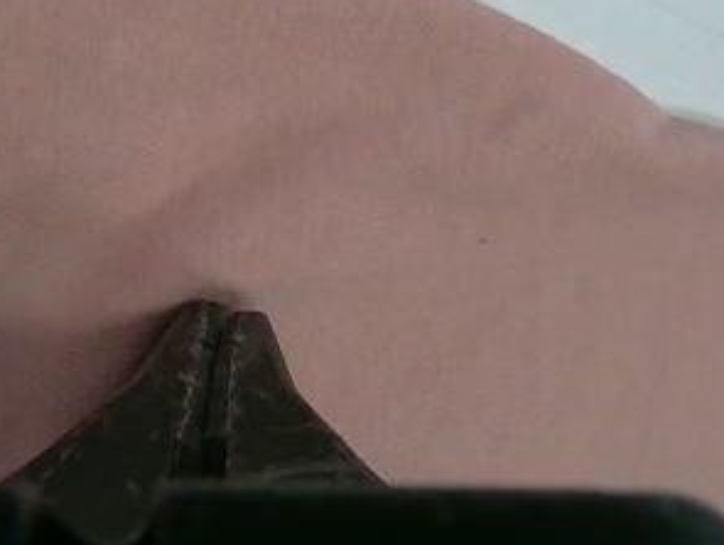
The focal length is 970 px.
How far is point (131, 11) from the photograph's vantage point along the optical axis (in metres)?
0.139

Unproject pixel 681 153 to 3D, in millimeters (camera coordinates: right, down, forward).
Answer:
(64, -24, 202)

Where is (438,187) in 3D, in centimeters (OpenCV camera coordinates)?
(1.3, -1.5, 17.1)

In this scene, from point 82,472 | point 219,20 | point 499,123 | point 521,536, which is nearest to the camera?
point 521,536

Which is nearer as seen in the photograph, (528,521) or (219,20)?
(528,521)

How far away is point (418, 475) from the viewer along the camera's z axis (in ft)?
0.574

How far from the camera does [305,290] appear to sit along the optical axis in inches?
6.30

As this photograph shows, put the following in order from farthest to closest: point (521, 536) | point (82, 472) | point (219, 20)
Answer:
point (219, 20) > point (82, 472) > point (521, 536)

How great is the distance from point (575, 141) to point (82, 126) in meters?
0.095

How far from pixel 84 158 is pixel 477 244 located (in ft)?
0.244

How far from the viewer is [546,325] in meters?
0.189

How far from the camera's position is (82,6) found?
0.444 ft

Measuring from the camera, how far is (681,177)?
20.3 centimetres

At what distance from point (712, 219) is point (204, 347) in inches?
5.07

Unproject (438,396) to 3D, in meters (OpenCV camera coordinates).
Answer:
(0.013, 0.022, 0.176)

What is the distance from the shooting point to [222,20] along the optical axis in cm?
14.7

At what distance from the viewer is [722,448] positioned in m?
0.219

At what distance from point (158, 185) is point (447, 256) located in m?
0.056

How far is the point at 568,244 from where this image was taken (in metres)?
0.189

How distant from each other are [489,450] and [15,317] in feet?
0.300

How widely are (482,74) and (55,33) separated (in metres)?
0.077

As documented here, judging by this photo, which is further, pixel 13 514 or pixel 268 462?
pixel 268 462

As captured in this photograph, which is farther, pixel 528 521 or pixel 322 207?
pixel 322 207
